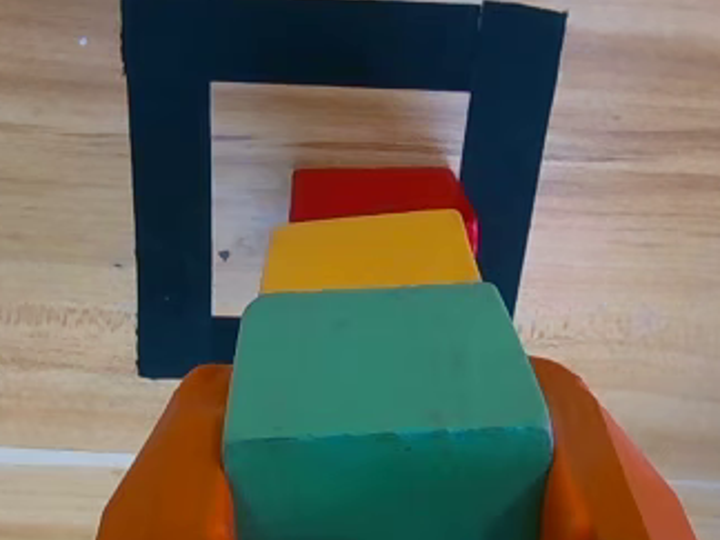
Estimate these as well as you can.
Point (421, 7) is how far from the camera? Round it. 8 inches
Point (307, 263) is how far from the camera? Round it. 6 inches
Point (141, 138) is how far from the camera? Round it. 8 inches
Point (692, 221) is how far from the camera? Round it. 9 inches
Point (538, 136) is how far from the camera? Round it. 9 inches
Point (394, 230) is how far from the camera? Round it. 7 inches
